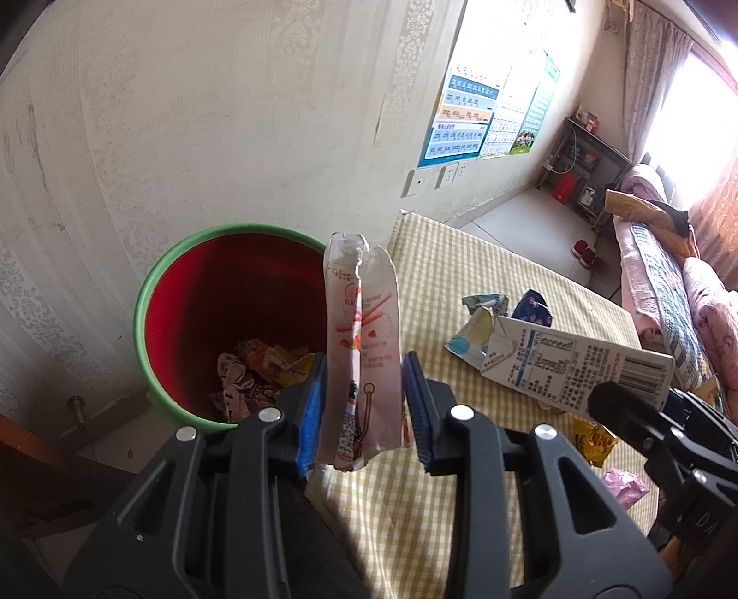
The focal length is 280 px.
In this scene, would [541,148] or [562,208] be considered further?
[562,208]

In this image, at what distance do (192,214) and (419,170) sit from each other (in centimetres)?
60.0

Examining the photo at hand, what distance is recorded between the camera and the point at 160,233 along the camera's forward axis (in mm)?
347

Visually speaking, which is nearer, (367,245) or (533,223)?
(367,245)

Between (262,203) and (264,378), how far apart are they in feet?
0.978

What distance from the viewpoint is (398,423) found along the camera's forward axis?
0.333 ft

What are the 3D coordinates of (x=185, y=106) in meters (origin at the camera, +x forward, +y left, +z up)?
(0.251, 0.233, 0.234)

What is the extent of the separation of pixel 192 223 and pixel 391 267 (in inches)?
15.73

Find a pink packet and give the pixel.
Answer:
(625, 486)

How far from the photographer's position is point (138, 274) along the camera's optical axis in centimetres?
35.2

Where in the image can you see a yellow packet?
(595,440)

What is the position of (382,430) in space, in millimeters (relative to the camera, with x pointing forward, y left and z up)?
(102, -6, -55)

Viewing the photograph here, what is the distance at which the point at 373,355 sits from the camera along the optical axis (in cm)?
11.0

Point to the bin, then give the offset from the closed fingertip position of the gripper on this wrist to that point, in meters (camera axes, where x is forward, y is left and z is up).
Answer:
(161,285), offset (0.121, 0.225, 0.039)

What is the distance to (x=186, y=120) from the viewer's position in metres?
0.266

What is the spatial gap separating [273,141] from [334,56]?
17.6 cm

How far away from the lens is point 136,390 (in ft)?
1.549

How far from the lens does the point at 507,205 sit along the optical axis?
1613 millimetres

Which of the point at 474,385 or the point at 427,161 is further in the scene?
the point at 427,161

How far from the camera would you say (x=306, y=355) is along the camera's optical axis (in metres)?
0.414
